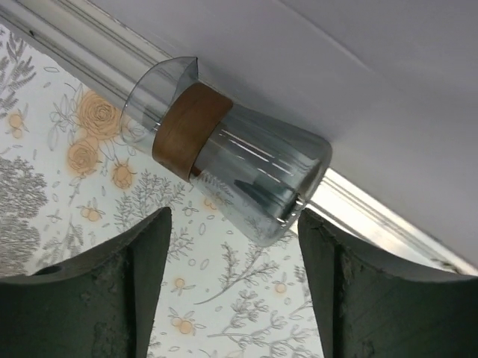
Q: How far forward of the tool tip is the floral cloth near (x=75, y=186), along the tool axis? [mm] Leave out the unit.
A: 79
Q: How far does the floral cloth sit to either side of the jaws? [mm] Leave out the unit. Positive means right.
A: -140
